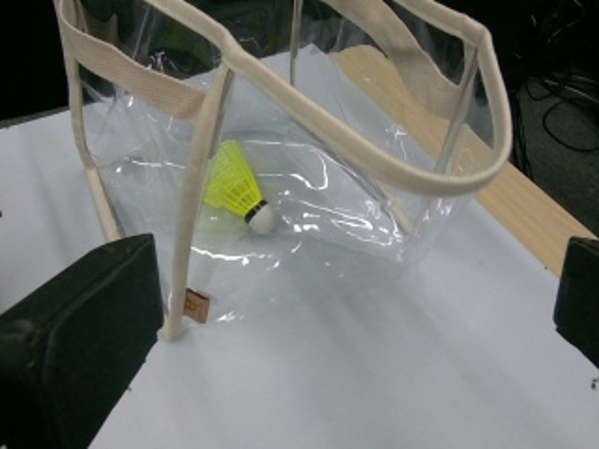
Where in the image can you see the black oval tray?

I can't answer that: there isn't a black oval tray in the photo.

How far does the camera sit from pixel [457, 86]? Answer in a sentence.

Relative to the camera, pixel [457, 86] sits at a depth of 22.3 cm.

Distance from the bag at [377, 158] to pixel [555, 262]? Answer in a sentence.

The straight-line distance between pixel [555, 262] and the bag at [377, 158] is 32.4 cm.

